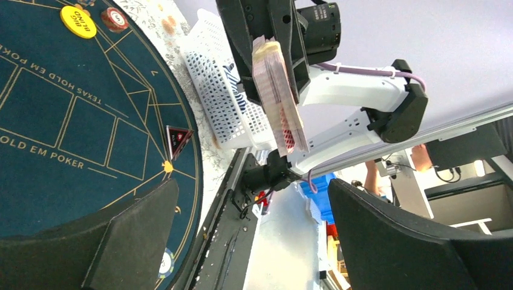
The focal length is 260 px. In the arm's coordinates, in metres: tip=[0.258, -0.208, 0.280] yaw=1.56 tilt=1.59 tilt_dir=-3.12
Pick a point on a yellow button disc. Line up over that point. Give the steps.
Yellow button disc: at (79, 23)
Going straight down, the gripper lands at: (36, 264)
Error right in the image ~ -0.118 m (measured parallel to the ground, though from here the point appears right of the landing spot)
Error up in the image ~ 0.327 m
Image right, in the arm's axes = (cos(yaw), sin(yaw)) = (cos(1.56), sin(1.56)) = (0.011, 1.000)
Image up, in the arm's axes = (-sin(yaw), cos(yaw)) = (-1.000, 0.011)
Move = error right * image right + error up * image up = -0.118 * (0.011, 1.000) + 0.327 * (-1.000, 0.011) = (-0.328, -0.114) m
Goal = tip + move = (0.258, -0.208) + (-0.328, -0.114) = (-0.070, -0.322) m
Distance to move = sqrt((-0.328)**2 + (-0.114)**2) = 0.347 m
Lined up before the move (within 0.02 m)? 0.347 >= 0.02, so no
